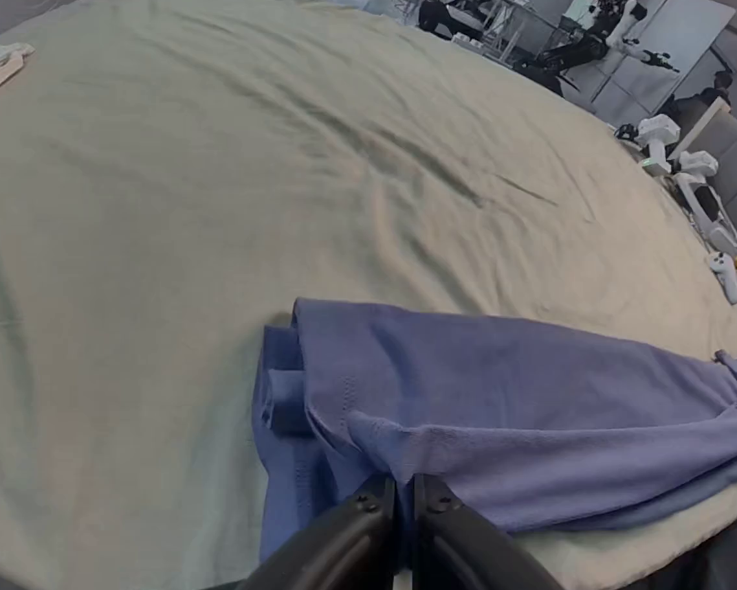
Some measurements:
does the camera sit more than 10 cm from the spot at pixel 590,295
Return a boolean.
true

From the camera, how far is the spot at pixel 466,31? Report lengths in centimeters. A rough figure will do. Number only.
300

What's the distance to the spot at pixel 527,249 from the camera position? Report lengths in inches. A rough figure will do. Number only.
12

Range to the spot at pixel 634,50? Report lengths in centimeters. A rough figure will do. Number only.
175

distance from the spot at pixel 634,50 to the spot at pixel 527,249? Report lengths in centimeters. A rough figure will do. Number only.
282

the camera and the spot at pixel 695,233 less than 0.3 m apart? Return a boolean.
false

